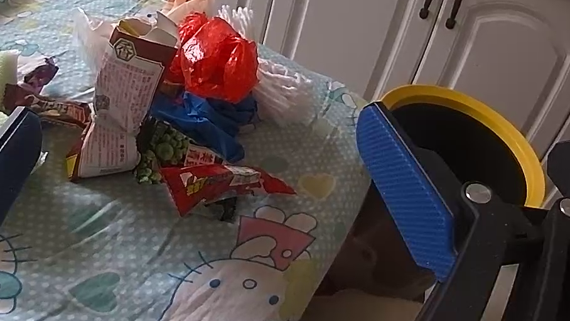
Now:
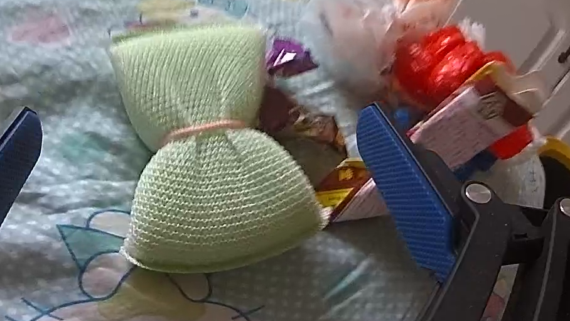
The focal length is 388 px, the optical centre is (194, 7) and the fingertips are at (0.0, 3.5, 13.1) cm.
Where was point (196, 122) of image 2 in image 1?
out of view
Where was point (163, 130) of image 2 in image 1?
out of view
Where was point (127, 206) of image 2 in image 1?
out of view
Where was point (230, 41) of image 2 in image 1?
out of view
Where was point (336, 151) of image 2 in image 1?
[83, 126]
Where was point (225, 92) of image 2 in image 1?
out of view
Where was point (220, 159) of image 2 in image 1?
out of view
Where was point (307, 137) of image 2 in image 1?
[51, 118]
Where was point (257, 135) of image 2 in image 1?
out of view
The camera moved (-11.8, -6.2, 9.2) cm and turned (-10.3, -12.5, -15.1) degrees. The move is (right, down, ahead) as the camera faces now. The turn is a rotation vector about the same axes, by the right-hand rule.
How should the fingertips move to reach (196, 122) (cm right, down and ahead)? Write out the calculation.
Match in image 1: out of view, so can't triangulate
Depth by eye ≈ 16.8 cm
Right of the camera ≈ 0.1 cm
Down from the camera ≈ 5.2 cm
From the fingertips = (right, down, depth) - fingertips = (0.1, 5.2, 16.8) - (0.0, 3.5, 13.1) = (0.1, 1.7, 3.7) cm
Is that point where the fingertips would close? no
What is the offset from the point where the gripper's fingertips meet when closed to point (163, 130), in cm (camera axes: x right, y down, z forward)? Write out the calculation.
Match in image 1: out of view, so can't triangulate
Depth by eye ≈ 17.2 cm
Right of the camera ≈ -1.4 cm
Down from the camera ≈ 5.7 cm
From the fingertips = (right, down, depth) - fingertips = (-1.4, 5.7, 17.2) - (0.0, 3.5, 13.1) = (-1.4, 2.2, 4.1) cm
Is that point where the fingertips would close? no
